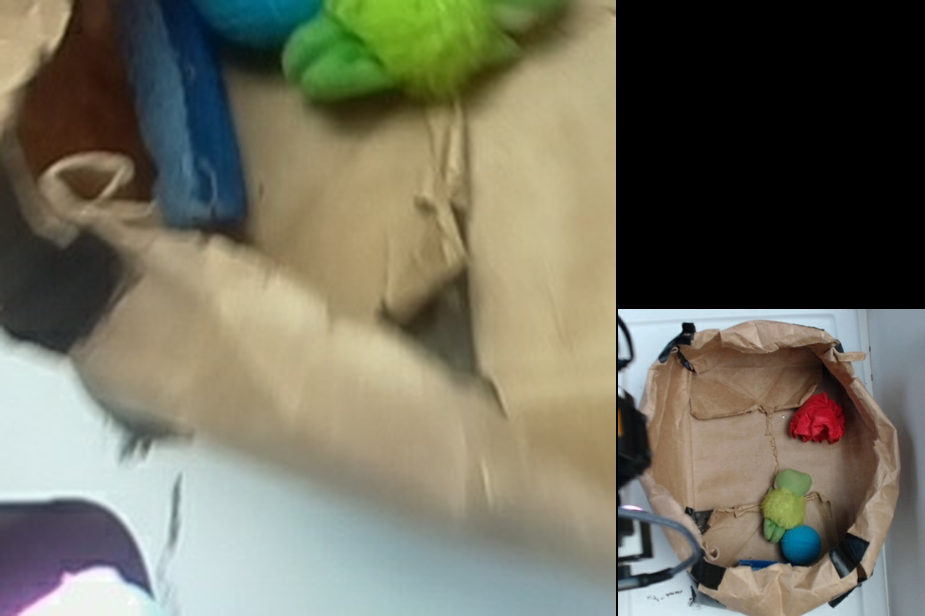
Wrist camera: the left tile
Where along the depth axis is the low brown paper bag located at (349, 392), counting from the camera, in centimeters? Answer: 12.3cm
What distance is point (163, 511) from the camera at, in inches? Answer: 10.2in
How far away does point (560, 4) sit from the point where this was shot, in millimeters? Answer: 241mm
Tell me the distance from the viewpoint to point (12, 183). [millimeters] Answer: 133mm
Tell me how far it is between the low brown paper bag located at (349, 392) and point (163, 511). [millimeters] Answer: 150mm
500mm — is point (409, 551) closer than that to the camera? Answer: Yes
